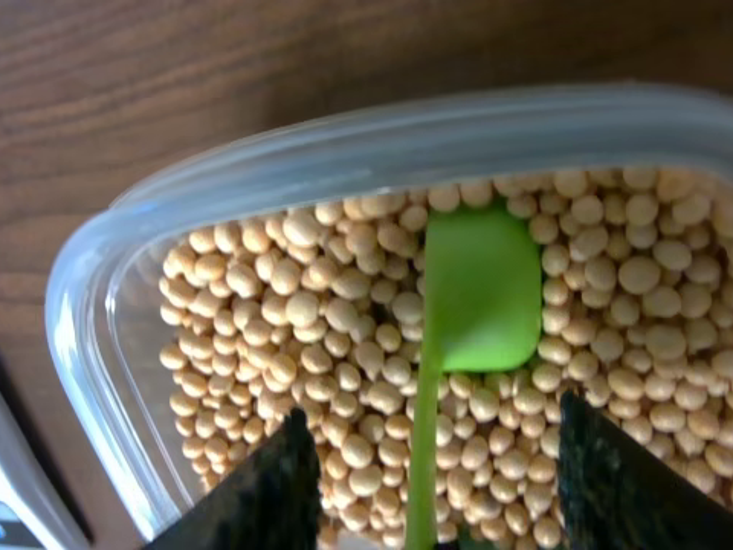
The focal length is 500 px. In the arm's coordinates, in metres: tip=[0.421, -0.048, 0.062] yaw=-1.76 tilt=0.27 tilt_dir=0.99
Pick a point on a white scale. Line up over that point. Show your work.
White scale: pixel (3, 512)
Going straight down, the gripper lands at: (446, 388)
Offset right in the picture ≈ -0.232 m
Offset up in the picture ≈ -0.129 m
Picture right, in the arm's axes = (cos(yaw), sin(yaw)) = (cos(-1.76), sin(-1.76)) = (-0.188, -0.982)
Picture up, in the arm's axes = (-sin(yaw), cos(yaw)) = (0.982, -0.188)
Move = offset right * picture right + offset up * picture up = -0.232 * (-0.188, -0.982) + (-0.129) * (0.982, -0.188) = (-0.083, 0.252) m
Goal = tip + move = (0.421, -0.048) + (-0.083, 0.252) = (0.338, 0.204) m
Length of the move = sqrt((-0.083)^2 + 0.252^2) = 0.265 m
Already lined up (within 0.02 m)? 0.265 >= 0.02, so no
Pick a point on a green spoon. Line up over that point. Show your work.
Green spoon: pixel (481, 307)
Going straight down, the gripper lands at: (446, 388)
Offset right in the picture ≈ 0.008 m
Offset up in the picture ≈ 0.023 m
Picture right, in the arm's axes = (cos(yaw), sin(yaw)) = (cos(-1.76), sin(-1.76)) = (-0.188, -0.982)
Picture up, in the arm's axes = (-sin(yaw), cos(yaw)) = (0.982, -0.188)
Move = offset right * picture right + offset up * picture up = 0.008 * (-0.188, -0.982) + 0.023 * (0.982, -0.188) = (0.021, -0.012) m
Goal = tip + move = (0.421, -0.048) + (0.021, -0.012) = (0.442, -0.060) m
Length of the move = sqrt(0.021^2 + (-0.012)^2) = 0.024 m
Already lined up (within 0.02 m)? 0.024 >= 0.02, so no
